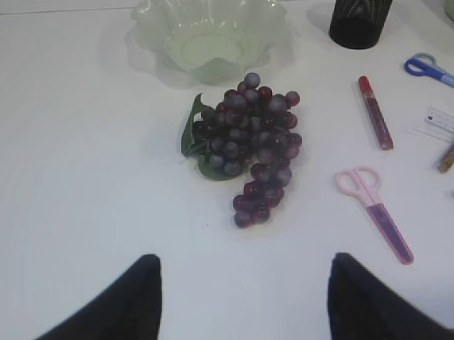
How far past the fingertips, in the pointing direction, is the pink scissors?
29.5 cm
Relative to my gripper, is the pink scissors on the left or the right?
right
